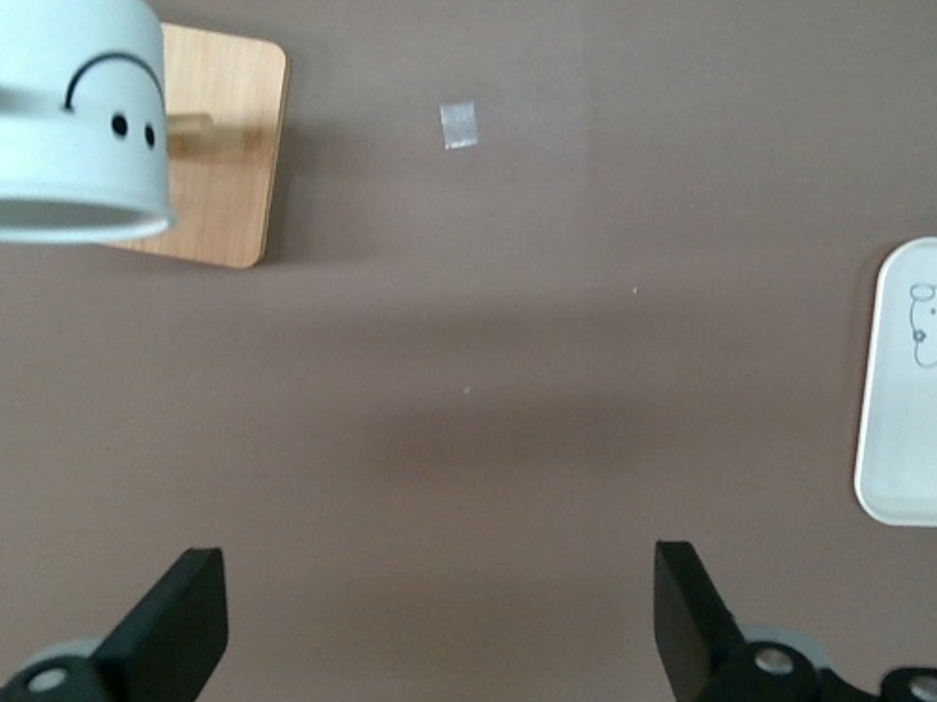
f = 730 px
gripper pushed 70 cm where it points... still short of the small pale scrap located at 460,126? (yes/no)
no
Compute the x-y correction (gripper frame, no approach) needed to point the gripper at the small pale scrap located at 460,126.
1.2 cm left, 14.4 cm up
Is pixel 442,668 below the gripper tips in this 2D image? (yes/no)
yes
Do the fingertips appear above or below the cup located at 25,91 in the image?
below
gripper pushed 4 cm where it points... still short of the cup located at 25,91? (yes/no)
yes
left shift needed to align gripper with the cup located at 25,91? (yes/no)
yes
